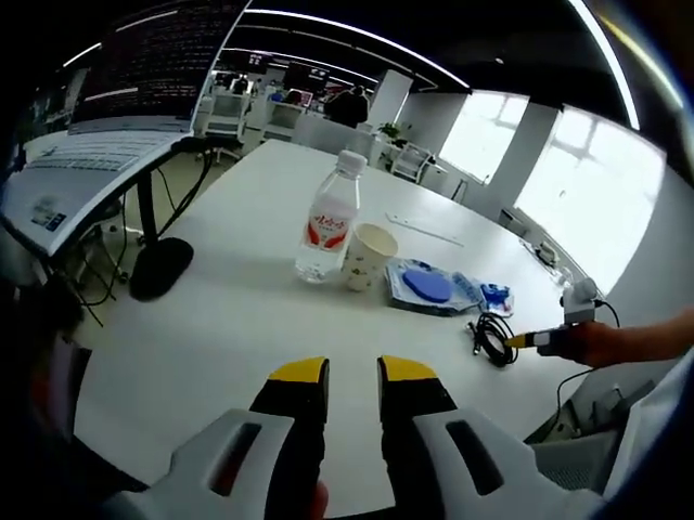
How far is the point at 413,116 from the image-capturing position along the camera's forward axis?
16.779ft

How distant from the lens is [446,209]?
96.4cm

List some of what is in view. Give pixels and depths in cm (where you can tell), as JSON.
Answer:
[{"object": "thin pale strip", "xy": [425, 229], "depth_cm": 64.5}, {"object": "cable", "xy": [493, 337]}, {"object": "raised stand", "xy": [162, 269], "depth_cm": 19.4}, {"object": "paper cup", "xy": [368, 258], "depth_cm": 28.4}, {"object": "water bottle", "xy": [332, 218]}, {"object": "white table", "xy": [206, 335], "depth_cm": 18.5}]

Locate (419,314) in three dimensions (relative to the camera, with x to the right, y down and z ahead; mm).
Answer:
(100, 86, 334)

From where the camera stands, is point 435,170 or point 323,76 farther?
point 435,170

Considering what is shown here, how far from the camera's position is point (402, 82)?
14.324ft

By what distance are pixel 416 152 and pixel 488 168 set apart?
116.8 cm

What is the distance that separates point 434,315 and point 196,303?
1.101ft

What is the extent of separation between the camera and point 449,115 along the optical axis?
3.82 meters

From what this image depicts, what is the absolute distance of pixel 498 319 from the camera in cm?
40.4

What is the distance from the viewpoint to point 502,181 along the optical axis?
257.8 cm

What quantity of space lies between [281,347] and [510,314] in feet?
1.62

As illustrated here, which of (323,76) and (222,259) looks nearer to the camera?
(222,259)

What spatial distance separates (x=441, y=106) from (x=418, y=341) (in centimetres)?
552.8

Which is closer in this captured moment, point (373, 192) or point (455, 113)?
point (373, 192)

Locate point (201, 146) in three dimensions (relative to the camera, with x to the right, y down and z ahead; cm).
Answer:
(-18.2, -13.3, 20.4)

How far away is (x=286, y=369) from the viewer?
9.4 cm

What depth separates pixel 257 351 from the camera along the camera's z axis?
199 millimetres
